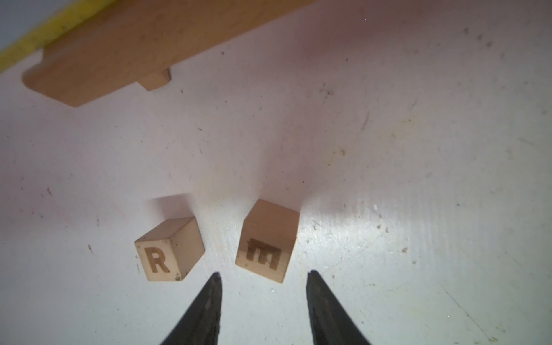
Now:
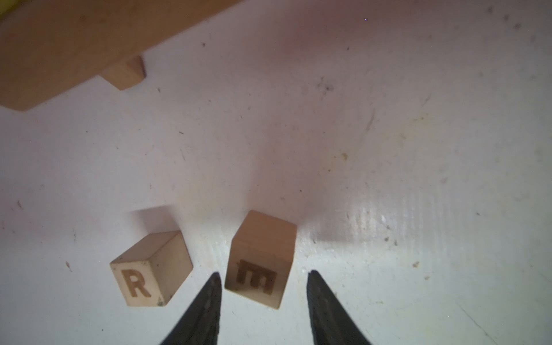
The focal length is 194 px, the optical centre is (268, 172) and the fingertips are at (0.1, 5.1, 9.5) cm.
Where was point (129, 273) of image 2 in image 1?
[151, 251]
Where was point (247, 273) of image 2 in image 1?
[255, 251]
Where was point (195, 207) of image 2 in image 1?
[209, 195]
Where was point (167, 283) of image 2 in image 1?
[184, 261]
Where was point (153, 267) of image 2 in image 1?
[172, 245]
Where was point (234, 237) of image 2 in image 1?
[245, 219]
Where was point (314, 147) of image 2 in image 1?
[316, 144]
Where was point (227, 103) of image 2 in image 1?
[241, 104]
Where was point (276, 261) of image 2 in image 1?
[281, 239]
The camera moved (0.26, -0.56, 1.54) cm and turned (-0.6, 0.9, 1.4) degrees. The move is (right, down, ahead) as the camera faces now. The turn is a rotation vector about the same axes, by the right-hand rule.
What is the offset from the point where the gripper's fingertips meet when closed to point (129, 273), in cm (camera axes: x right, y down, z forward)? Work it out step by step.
Match in image 1: (151, 251)
Lens distortion: small
With the camera's turn undone = (151, 251) rotated by (0.6, -0.9, -1.4) degrees = (149, 252)
Shift in y = 252 - 273 = -21 px
Pixels from centre = 252 - 172 = 80 px
Depth = (focal length * move down - pixels from centre * move ahead) / shift = (194 * (-0.56) - 80 * 1.54) / (-21) = (-108.64 - 123.2) / (-21) = -231.84 / (-21) = 11.0 cm
Right of the camera: about -7.9 cm
Down from the camera: about 5.4 cm
Offset = (right, down, depth) - fingertips = (-7.9, 5.4, 11.0) - (0.1, 5.1, 9.5) = (-8.0, 0.3, 1.5) cm
Would the fingertips close on that exact spot? no
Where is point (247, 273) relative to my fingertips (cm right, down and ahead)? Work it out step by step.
Match in image 1: (255, 251)
Lens distortion: small
With the camera's turn undone = (255, 251) rotated by (0.6, -0.9, -1.4) degrees = (254, 249)
Shift in y = 249 - 273 = -24 px
Pixels from centre = 249 - 172 = 77 px
Depth = (focal length * move down - pixels from centre * move ahead) / shift = (194 * (-0.56) - 77 * 1.54) / (-24) = (-108.64 - 118.58) / (-24) = -227.22 / (-24) = 9.5 cm
Right of the camera: about -1.0 cm
Down from the camera: about 4.6 cm
Offset = (right, down, depth) - fingertips = (-1.0, 4.6, 9.5) - (0.1, 5.1, 9.5) = (-1.1, -0.5, 0.0) cm
Would the fingertips close on that exact spot? yes
